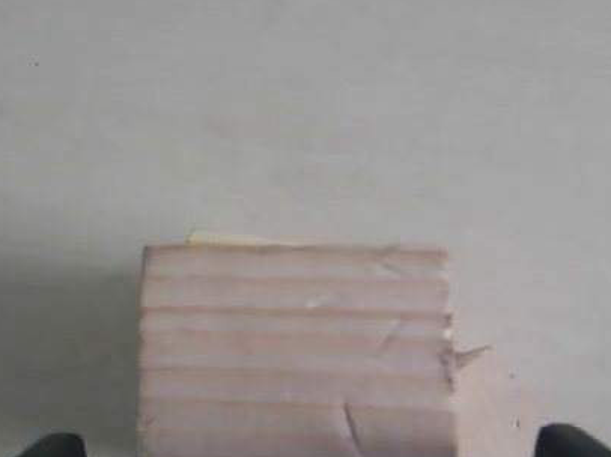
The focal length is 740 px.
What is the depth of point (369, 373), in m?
0.108
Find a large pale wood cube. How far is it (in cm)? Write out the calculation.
Location: (295, 430)
Edges: (140, 403), (450, 403)
Span in pixels = 450 - 140 = 310 px
True span ≈ 4.4 cm
Distance from the camera = focal length × true span / span in pixels = 740 × 4.4 / 310 = 10.5 cm
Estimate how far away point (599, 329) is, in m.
0.311
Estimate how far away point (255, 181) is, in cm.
31.8
